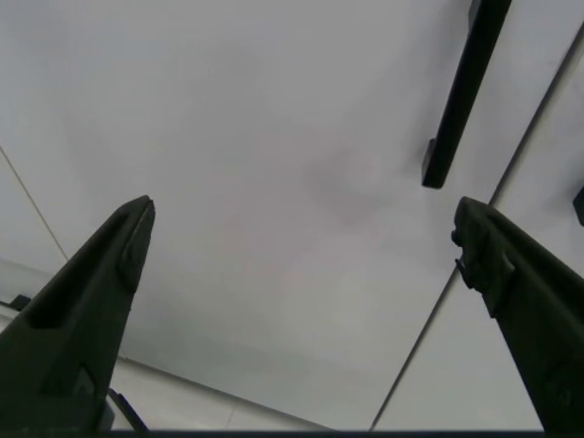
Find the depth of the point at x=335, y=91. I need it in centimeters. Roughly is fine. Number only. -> 22
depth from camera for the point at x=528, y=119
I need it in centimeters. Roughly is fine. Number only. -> 20
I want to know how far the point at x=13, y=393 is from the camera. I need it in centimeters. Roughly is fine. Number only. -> 6
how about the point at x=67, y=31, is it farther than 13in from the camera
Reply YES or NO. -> NO
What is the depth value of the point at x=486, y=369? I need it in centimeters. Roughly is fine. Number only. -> 35
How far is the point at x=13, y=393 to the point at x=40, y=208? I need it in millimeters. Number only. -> 400
